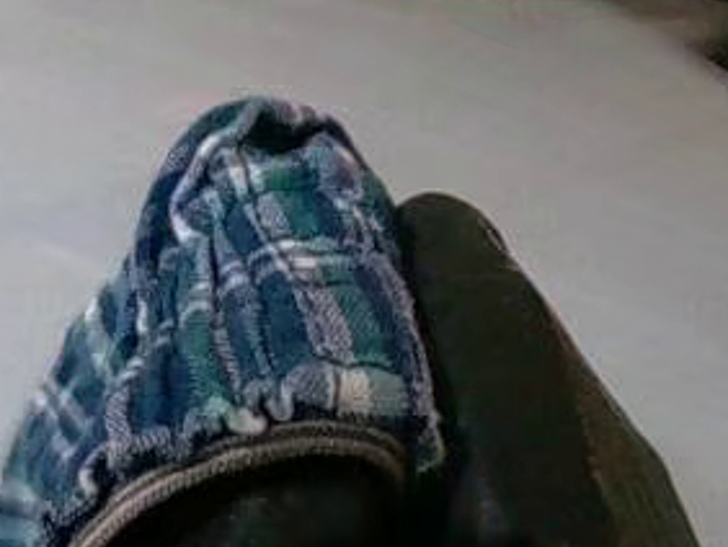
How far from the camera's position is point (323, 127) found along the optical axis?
0.098m

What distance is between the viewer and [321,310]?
2.76 inches

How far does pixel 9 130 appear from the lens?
0.461 m

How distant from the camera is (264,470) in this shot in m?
0.062

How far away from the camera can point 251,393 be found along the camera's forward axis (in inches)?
2.51

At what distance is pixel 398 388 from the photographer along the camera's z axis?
0.218 ft

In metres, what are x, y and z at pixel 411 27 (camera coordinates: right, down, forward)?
(0.037, -0.197, 0.835)

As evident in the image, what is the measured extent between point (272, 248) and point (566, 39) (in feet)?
2.725

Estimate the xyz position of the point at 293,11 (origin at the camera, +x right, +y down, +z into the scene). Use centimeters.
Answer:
(-5.8, -20.9, 82.2)

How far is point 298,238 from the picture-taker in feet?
0.256

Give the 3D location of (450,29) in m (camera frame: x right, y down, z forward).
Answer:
(0.068, -0.197, 0.843)

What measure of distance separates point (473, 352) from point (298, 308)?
1.2 cm

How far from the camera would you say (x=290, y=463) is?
0.063 metres

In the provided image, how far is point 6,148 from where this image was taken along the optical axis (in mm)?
443
